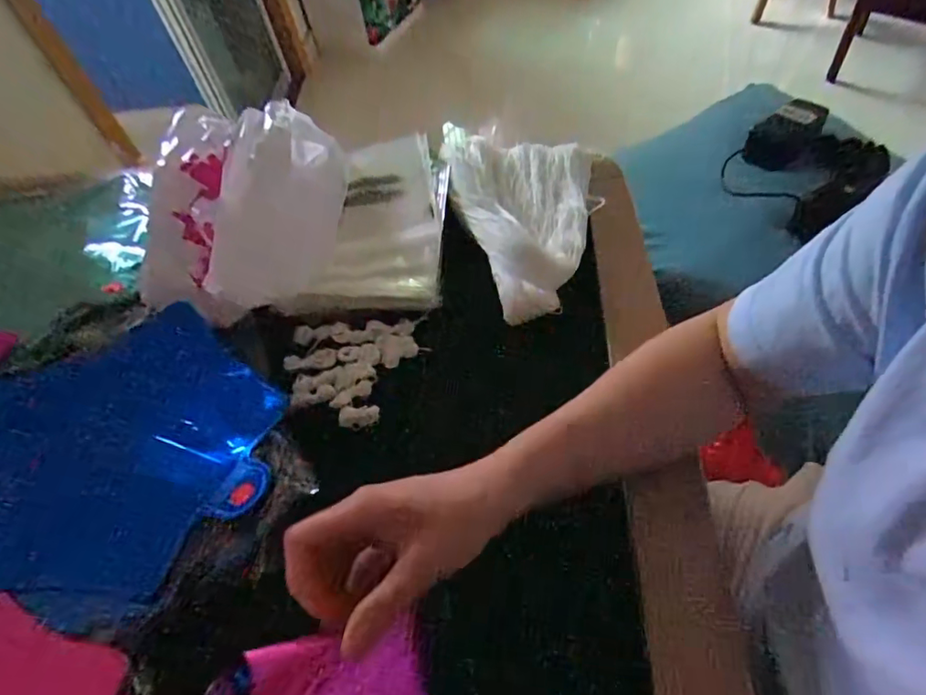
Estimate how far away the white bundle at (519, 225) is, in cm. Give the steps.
Opposite edges: (519, 143), (519, 324)
Physical size: about 18.0 cm
Size in the image = 324 - 143 = 181 px
Focal length: about 550 px
Depth = focal length * physical size / size in the image = 550 * 18.0 / 181 = 54.7 cm
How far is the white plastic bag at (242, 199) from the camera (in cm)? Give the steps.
Opposite edges: (222, 116), (222, 327)
Physical size: about 19.3 cm
Size in the image = 327 - 116 = 211 px
Depth = focal length * physical size / size in the image = 550 * 19.3 / 211 = 50.3 cm
